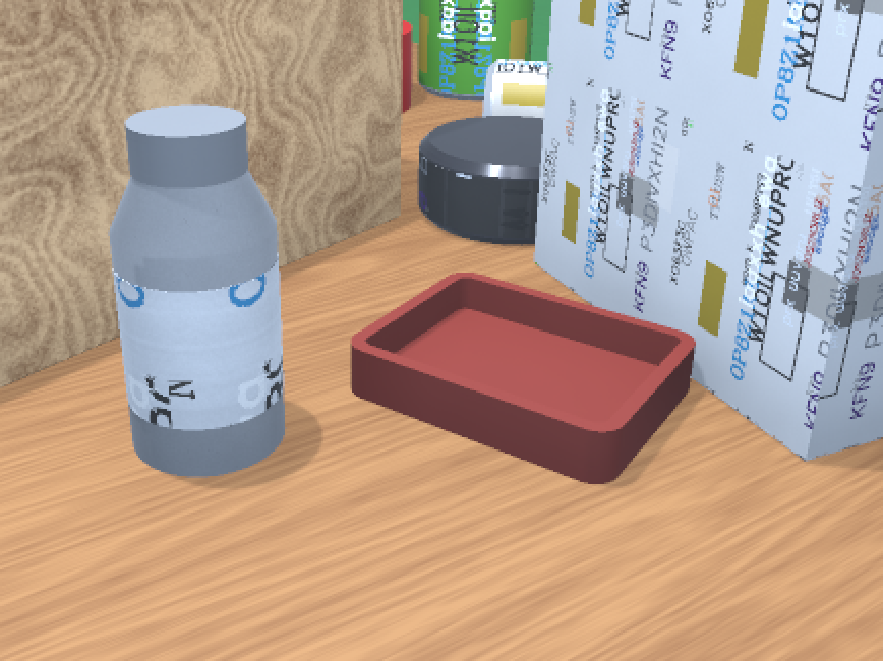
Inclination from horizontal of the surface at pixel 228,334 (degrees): 90 deg
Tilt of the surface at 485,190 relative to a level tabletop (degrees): 90 deg
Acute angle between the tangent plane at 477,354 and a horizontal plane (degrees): 0 deg
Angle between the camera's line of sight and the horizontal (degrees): 28 deg
